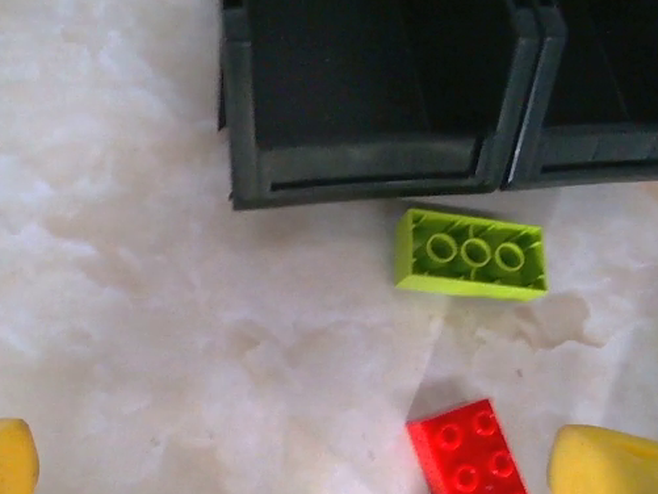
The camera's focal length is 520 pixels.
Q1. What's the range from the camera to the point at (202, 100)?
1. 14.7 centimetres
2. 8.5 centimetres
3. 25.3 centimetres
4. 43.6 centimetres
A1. 3

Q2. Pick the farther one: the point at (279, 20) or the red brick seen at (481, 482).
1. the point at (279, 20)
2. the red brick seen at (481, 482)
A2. 1

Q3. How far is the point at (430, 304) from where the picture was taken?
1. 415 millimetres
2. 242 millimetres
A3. 2

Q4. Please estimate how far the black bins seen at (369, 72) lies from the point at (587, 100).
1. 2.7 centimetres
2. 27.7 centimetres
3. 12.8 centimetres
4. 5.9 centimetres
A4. 3

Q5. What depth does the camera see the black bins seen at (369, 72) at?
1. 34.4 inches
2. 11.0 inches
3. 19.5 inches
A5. 2

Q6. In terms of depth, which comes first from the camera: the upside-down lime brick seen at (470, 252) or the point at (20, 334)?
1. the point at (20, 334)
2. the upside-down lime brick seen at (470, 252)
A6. 1

